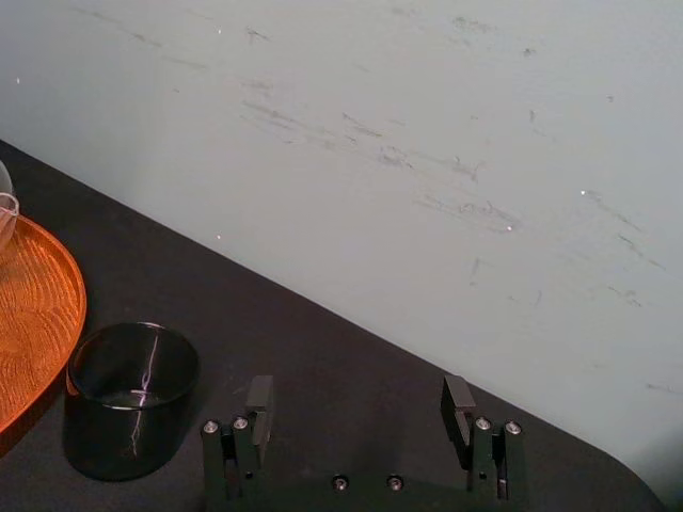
From where the picture was taken, the spot at pixel (x=618, y=268) is about 34 centimeters away.
With the spot at pixel (x=432, y=54) set to zero depth, the spot at pixel (x=241, y=131) sits at 7 centimeters.
In the real scene, the spot at pixel (x=291, y=52) and the spot at pixel (x=364, y=180) are separated by 13 centimeters, point to point.
